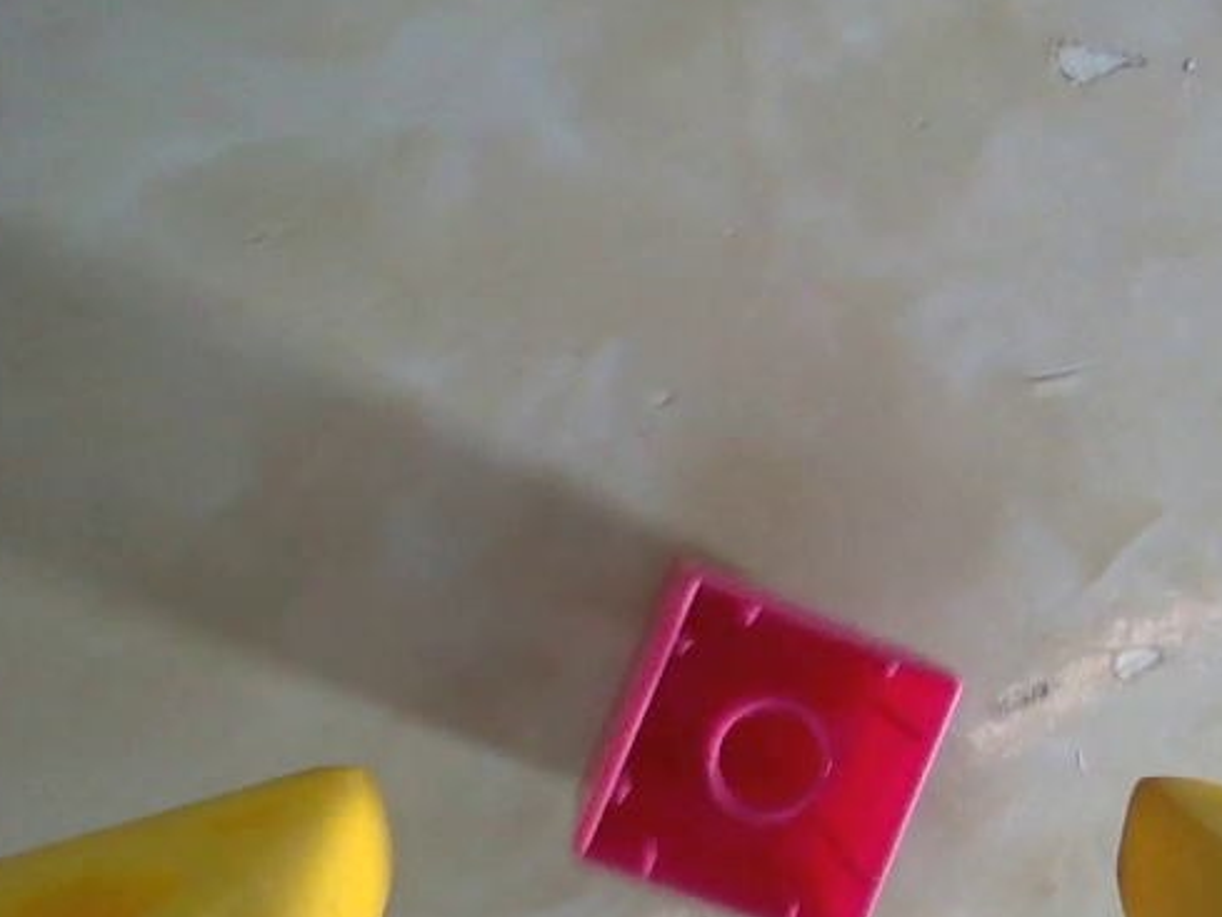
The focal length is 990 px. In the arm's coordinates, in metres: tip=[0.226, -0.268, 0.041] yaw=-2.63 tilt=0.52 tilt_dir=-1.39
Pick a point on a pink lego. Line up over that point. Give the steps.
Pink lego: at (770, 743)
Going straight down, the gripper lands at: (737, 795)
Error right in the picture ≈ 0.003 m
Error up in the picture ≈ 0.005 m
Picture right, in the arm's axes = (cos(yaw), sin(yaw)) = (cos(-2.63), sin(-2.63)) = (-0.872, -0.490)
Picture up, in the arm's axes = (-sin(yaw), cos(yaw)) = (0.490, -0.872)
Move = error right × picture right + error up × picture up = 0.003 × (-0.872, -0.490) + 0.005 × (0.490, -0.872) = (0.000, -0.006) m
Target = tip + move = (0.226, -0.268) + (0.000, -0.006) = (0.226, -0.274) m
Distance to move = √(0.000² + (-0.006)²) = 0.006 m
Lined up to begin with (within 0.02 m)? 0.006 < 0.02, so yes
